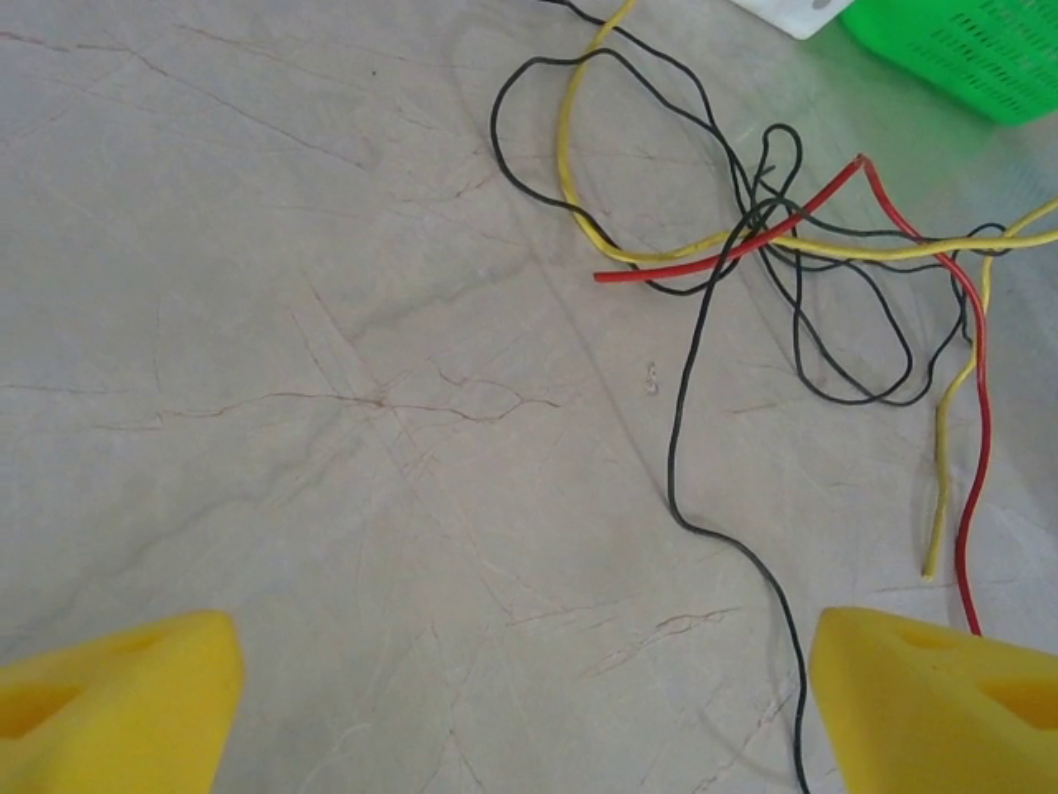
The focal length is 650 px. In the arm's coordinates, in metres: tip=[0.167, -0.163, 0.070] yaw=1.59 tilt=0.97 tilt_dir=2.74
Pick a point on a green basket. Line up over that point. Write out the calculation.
Green basket: pixel (989, 50)
Going straight down, the gripper lands at: (386, 655)
Gap right in the picture ≈ 0.303 m
Gap up in the picture ≈ 0.309 m
Picture right, in the arm's axes = (cos(yaw), sin(yaw)) = (cos(1.59), sin(1.59)) = (-0.019, 1.000)
Picture up, in the arm's axes = (-sin(yaw), cos(yaw)) = (-1.000, -0.019)
Move = gap right × picture right + gap up × picture up = 0.303 × (-0.019, 1.000) + 0.309 × (-1.000, -0.019) = (-0.315, 0.297) m
Target = tip + move = (0.167, -0.163) + (-0.315, 0.297) = (-0.148, 0.134) m
Distance to move = √((-0.315)² + 0.297²) = 0.433 m
Lined up already (within 0.02 m)? 0.433 ≥ 0.02, so no
